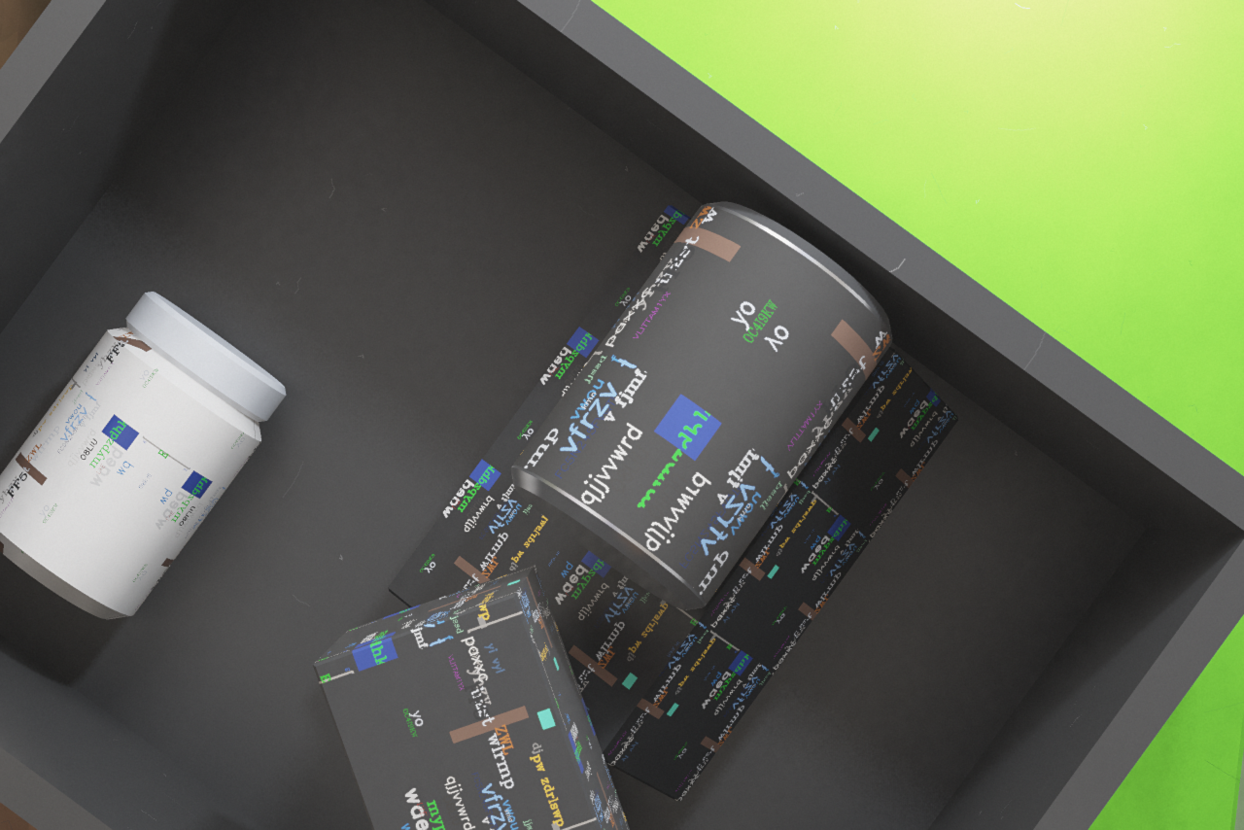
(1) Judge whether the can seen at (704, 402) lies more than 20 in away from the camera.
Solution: yes
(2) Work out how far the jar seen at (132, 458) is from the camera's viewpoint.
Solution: about 38.3 in
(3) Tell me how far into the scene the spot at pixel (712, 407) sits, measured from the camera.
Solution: about 34.2 in
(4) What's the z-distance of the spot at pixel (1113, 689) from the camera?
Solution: about 35.4 in
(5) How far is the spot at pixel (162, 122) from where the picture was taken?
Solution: about 41.0 in
